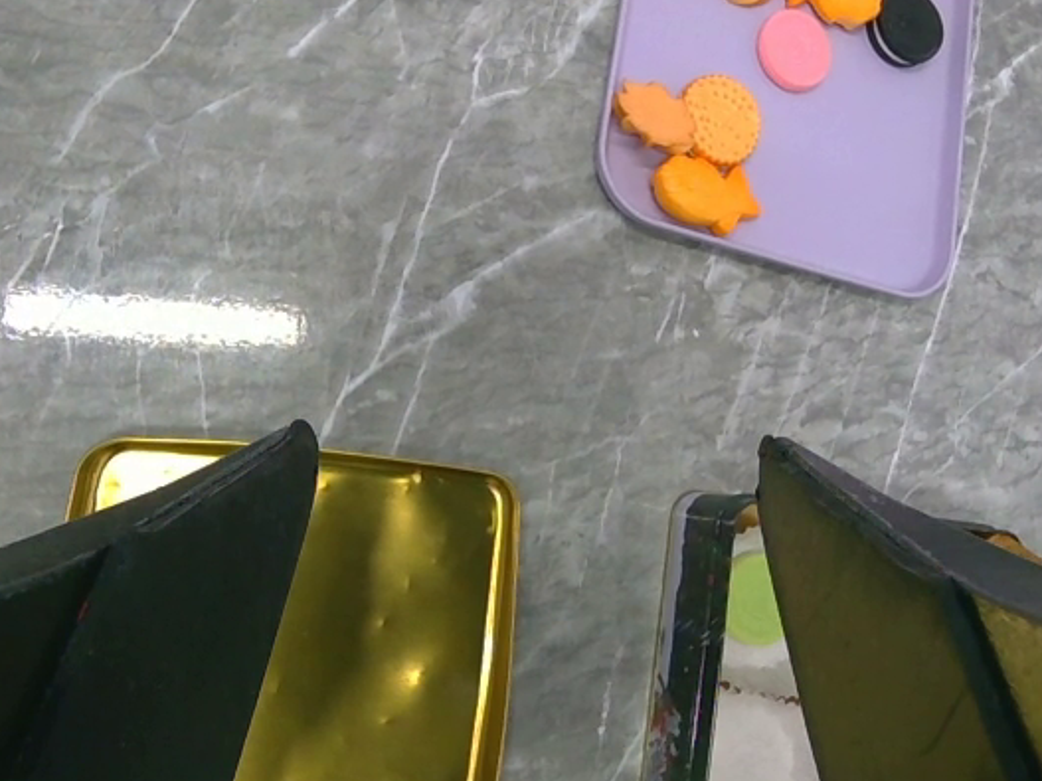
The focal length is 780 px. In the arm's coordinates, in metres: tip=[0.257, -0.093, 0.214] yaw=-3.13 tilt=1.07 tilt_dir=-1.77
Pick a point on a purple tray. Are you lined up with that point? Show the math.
Purple tray: pixel (855, 165)
Going straight down, the gripper lands at: (390, 458)
Gap right in the picture: about 0.251 m
Gap up in the picture: about 0.168 m
Picture right, in the arm's axes = (cos(yaw), sin(yaw)) = (cos(-3.13), sin(-3.13)) = (-1.000, -0.012)
Picture up, in the arm's axes = (-sin(yaw), cos(yaw)) = (0.012, -1.000)
Move = gap right * picture right + gap up * picture up = 0.251 * (-1.000, -0.012) + 0.168 * (0.012, -1.000) = (-0.249, -0.171) m
Target = tip + move = (0.257, -0.093) + (-0.249, -0.171) = (0.008, -0.264) m
Distance to move = sqrt((-0.249)^2 + (-0.171)^2) = 0.302 m
Lined up (within 0.02 m)? 0.302 >= 0.02, so no
